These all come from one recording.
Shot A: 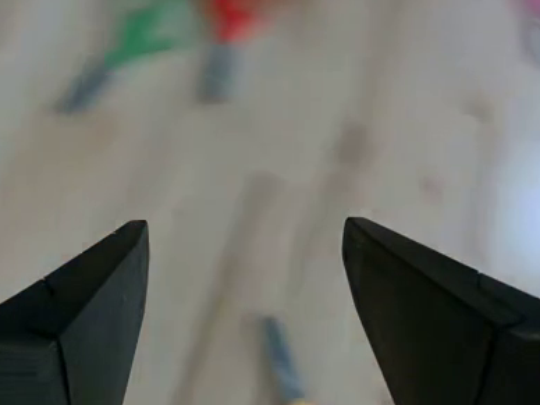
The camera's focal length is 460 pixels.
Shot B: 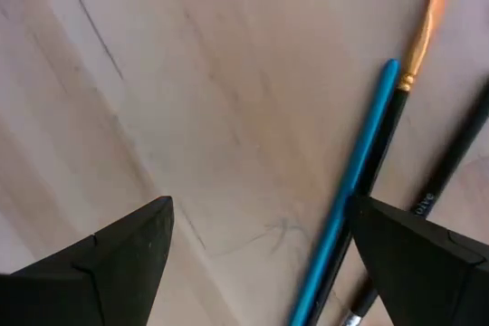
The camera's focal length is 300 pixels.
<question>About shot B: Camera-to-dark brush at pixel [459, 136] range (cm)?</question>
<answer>Approx. 10.3cm</answer>
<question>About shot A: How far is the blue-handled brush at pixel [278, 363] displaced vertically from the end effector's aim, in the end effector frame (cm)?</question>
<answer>Down by 14.3cm</answer>
